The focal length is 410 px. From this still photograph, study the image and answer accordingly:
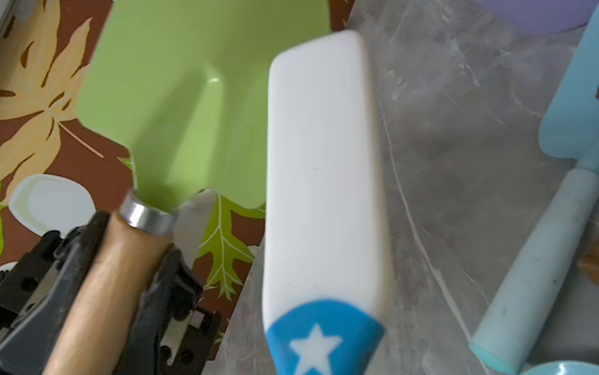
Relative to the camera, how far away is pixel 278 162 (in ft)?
0.389

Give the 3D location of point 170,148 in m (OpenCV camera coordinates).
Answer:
(-0.044, -0.012, 0.143)

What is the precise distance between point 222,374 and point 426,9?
0.487m

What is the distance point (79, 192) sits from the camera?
0.551 meters

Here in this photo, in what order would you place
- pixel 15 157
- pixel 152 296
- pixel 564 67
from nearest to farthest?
pixel 152 296, pixel 564 67, pixel 15 157

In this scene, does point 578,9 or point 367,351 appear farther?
point 578,9

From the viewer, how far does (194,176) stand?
0.144m

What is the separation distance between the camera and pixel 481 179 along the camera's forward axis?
28.1 centimetres

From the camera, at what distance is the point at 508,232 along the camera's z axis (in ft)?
0.803

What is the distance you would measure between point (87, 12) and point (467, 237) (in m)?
0.539

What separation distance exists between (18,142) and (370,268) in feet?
1.874

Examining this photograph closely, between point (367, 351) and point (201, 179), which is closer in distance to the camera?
point (367, 351)

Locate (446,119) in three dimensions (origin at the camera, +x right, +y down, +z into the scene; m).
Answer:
(0.122, -0.050, 0.342)

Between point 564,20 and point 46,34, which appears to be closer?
point 564,20

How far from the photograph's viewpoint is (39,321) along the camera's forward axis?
14.9 centimetres

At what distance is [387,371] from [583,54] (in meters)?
0.219

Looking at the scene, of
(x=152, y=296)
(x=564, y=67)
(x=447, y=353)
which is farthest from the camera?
(x=564, y=67)

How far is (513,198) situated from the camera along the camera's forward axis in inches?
9.88

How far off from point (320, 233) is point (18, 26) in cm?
58.1

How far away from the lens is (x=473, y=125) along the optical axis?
12.27 inches

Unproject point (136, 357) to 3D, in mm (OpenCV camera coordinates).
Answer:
(-63, 61, 152)

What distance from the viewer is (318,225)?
104mm

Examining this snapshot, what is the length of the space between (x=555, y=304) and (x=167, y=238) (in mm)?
191
